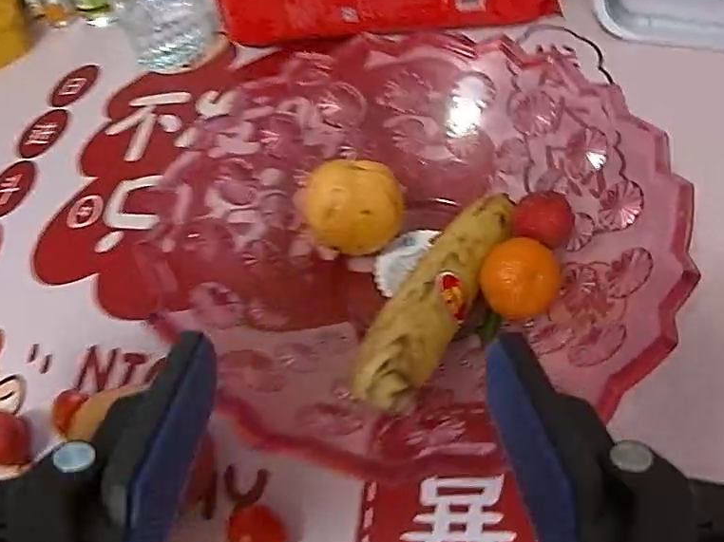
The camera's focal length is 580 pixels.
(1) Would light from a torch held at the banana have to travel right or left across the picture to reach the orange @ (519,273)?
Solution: Right
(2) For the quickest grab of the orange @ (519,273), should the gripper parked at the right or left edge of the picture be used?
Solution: Right
